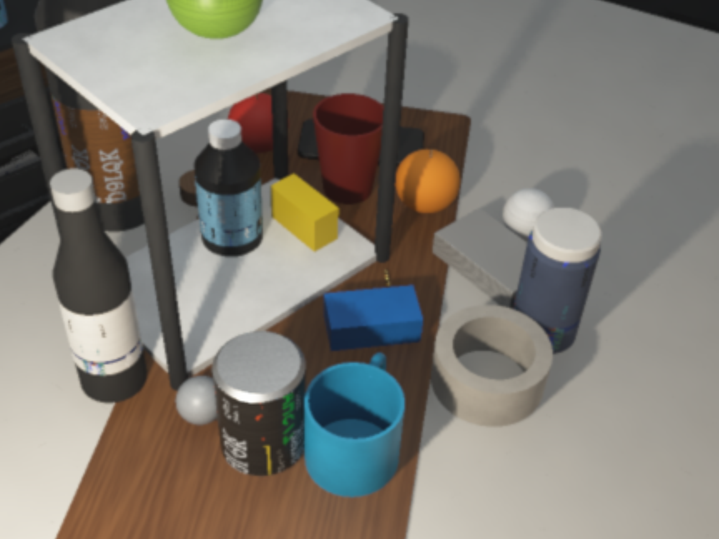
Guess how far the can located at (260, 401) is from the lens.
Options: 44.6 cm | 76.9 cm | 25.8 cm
76.9 cm
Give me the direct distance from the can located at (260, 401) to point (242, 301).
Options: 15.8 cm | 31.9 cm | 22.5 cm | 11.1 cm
22.5 cm
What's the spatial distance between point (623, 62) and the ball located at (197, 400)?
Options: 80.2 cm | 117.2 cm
80.2 cm
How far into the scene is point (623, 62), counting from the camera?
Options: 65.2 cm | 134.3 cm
134.3 cm
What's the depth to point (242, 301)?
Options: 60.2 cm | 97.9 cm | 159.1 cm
97.9 cm
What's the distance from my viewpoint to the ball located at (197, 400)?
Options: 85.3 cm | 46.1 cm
85.3 cm
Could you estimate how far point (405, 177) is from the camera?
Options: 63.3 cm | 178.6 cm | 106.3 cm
106.3 cm
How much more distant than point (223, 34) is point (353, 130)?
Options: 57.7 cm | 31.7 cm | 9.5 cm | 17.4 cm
31.7 cm
